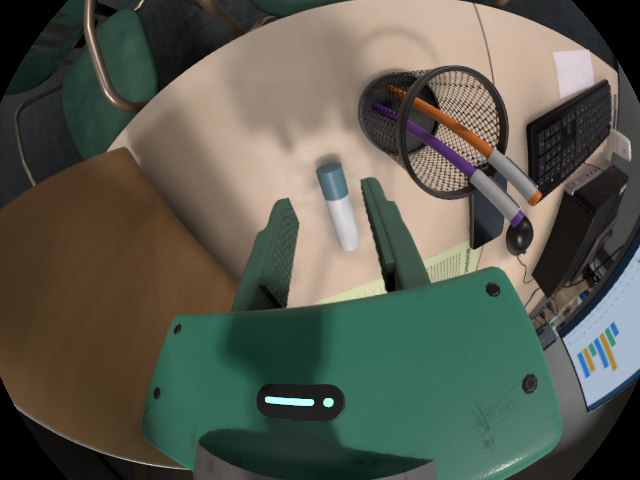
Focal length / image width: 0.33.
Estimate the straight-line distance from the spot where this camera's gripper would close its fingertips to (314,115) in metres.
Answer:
0.08

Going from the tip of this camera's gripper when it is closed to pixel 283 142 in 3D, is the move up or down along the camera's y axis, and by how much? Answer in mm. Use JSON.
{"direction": "up", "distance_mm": 59}

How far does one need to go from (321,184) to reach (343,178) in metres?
0.02

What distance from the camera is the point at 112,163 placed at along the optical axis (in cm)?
11.5

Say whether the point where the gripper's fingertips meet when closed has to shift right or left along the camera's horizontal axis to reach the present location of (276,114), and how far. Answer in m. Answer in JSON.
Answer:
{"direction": "left", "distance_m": 0.044}

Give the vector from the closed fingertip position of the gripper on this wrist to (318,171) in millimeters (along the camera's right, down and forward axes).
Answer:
(-7, -31, 41)

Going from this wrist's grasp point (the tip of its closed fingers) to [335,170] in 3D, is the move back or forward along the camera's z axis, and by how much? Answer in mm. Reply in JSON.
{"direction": "forward", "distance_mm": 32}

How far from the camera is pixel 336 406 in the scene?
3.1 centimetres

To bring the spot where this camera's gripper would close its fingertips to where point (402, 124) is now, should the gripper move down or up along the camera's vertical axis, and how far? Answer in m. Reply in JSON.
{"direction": "up", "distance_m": 0.024}

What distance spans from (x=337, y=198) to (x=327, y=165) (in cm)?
3.3

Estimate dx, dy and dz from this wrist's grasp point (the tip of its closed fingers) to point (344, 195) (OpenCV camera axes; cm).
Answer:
(1.8, -1.0, 5.0)

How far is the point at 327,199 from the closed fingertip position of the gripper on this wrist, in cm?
5.4

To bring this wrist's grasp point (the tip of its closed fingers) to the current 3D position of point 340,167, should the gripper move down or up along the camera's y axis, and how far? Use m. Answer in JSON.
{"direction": "up", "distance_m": 0.033}

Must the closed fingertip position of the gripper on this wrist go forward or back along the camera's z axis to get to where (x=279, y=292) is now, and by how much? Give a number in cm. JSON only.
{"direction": "back", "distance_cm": 5.3}

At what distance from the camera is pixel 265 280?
0.268 ft

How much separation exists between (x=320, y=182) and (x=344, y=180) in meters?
0.02

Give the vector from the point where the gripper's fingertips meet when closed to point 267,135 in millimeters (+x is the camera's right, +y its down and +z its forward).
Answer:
(-53, -64, 29)

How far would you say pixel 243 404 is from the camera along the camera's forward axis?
0.03 meters

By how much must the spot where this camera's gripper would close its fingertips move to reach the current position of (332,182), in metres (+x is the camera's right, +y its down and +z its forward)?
(0.006, -0.020, 0.038)

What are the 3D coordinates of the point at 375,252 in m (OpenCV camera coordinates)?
(0.074, 0.017, 0.273)
